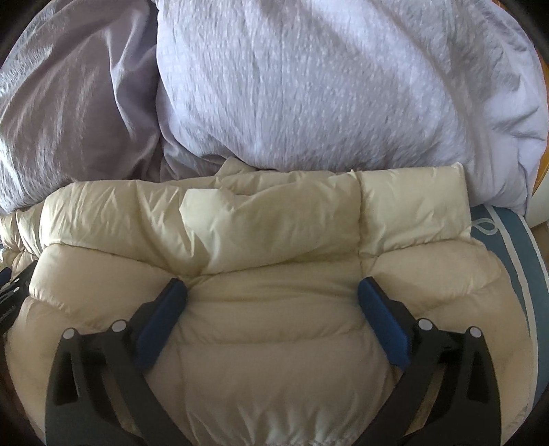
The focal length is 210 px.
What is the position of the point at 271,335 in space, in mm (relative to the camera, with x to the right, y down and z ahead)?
(-1, 53, 90)

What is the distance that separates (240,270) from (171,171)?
0.403 ft

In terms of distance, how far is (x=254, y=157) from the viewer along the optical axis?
5.39 inches

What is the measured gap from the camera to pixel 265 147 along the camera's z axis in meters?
0.13

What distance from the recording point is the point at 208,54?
0.279 ft

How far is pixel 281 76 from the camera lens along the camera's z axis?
90 mm

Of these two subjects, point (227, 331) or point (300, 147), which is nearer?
point (227, 331)

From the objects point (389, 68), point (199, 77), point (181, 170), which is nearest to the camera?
point (389, 68)

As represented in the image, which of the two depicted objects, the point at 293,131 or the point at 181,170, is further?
the point at 181,170

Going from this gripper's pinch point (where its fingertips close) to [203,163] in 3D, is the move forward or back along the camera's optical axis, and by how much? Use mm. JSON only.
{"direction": "forward", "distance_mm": 33}

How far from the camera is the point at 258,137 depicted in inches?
4.79

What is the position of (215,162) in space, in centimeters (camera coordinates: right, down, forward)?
(-4.6, -5.0, 15.8)

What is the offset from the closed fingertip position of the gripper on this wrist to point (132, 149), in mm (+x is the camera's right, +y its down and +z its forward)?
(-128, -104, 21)

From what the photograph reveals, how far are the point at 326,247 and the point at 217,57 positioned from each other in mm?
122

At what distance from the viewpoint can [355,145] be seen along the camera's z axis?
0.11 m

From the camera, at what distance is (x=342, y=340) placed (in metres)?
0.09

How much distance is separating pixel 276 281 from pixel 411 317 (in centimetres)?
6.9

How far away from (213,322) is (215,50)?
145mm

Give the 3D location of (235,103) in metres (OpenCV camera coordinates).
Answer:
(-0.022, -0.070, 0.106)

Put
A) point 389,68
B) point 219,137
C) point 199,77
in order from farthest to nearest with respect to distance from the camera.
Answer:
1. point 219,137
2. point 199,77
3. point 389,68

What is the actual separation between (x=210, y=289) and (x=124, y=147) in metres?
0.15

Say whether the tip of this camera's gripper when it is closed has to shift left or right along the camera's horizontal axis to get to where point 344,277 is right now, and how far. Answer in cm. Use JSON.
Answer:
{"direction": "right", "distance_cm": 3.8}

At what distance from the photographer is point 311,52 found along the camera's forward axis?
0.256 ft

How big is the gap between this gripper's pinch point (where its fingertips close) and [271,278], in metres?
0.02

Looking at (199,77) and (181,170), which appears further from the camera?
(181,170)

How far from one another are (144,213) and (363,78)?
14.0 cm

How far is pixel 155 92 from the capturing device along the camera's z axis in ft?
0.44
